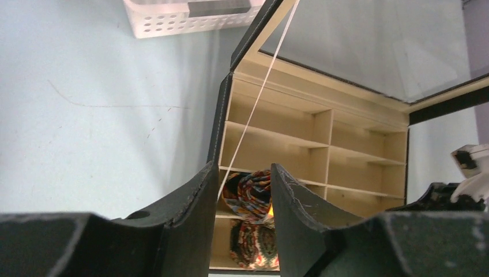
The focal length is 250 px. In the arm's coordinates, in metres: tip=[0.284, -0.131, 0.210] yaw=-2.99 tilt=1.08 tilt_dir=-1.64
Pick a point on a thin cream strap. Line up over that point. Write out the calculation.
Thin cream strap: at (260, 92)
Spot straight below the gripper: (187, 173)
Error right in the picture ≈ 0.096 m
Error up in the picture ≈ 0.117 m
Picture right, in the arm's axes = (cos(yaw), sin(yaw)) = (cos(-2.99), sin(-2.99)) = (-0.989, -0.151)
Picture up, in the arm's axes = (-sin(yaw), cos(yaw)) = (0.151, -0.989)
Move = error right * picture right + error up * picture up = 0.096 * (-0.989, -0.151) + 0.117 * (0.151, -0.989) = (-0.077, -0.130) m
New position = tip + move = (0.284, -0.131) + (-0.077, -0.130) = (0.207, -0.261) m
Length of the move = sqrt((-0.077)^2 + (-0.130)^2) = 0.151 m
Lined up to begin with (within 0.02 m)? 0.151 >= 0.02, so no
